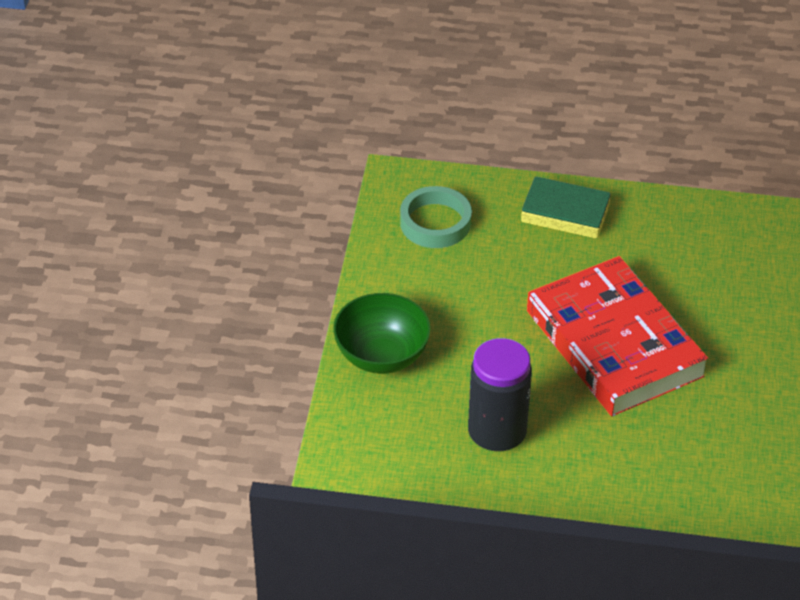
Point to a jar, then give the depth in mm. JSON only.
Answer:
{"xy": [499, 394], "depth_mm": 2259}

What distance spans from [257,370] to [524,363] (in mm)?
1322

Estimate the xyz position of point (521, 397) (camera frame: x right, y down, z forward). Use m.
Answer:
(0.144, 0.116, 2.276)

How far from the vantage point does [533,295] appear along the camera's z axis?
247.6cm

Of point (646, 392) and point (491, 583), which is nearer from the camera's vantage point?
point (491, 583)

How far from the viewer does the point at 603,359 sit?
94.53 inches

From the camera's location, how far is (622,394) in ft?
7.748

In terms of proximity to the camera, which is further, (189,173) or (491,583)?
(189,173)

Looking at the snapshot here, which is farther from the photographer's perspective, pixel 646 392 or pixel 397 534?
pixel 646 392

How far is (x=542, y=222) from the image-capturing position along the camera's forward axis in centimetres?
260.7

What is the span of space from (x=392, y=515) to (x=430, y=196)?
2.279 ft

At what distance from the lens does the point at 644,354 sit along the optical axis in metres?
2.407

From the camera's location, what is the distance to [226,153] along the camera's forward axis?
392.2 cm

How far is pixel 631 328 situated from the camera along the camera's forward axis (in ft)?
7.997

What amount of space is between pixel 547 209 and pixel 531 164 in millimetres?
1316

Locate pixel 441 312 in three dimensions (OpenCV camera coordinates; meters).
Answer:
(0.054, 0.016, 2.503)

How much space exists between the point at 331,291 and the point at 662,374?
135.6 cm

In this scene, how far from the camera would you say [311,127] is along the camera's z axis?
3979mm
